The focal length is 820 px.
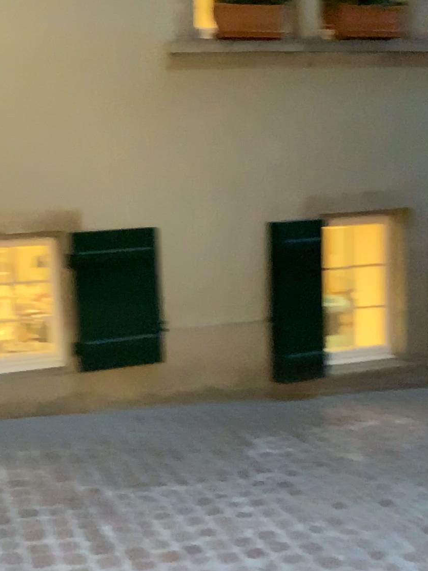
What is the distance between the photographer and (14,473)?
148 inches

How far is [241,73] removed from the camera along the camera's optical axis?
16.6 ft

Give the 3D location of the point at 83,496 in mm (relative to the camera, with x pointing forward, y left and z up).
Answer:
(3504, 564, -911)

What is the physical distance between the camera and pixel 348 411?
494 cm

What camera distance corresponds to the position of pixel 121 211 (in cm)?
492

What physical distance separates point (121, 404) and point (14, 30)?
2.21 metres

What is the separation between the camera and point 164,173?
16.3 feet

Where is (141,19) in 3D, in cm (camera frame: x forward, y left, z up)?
(479, 42, 154)

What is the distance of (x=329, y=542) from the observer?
3.09 metres

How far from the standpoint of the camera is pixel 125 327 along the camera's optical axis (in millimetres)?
4913

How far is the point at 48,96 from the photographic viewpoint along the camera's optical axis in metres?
4.67

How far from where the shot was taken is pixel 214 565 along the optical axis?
2.88 metres

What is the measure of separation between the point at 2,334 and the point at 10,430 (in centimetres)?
76

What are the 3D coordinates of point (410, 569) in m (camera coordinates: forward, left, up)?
(2.89, -0.69, -1.00)
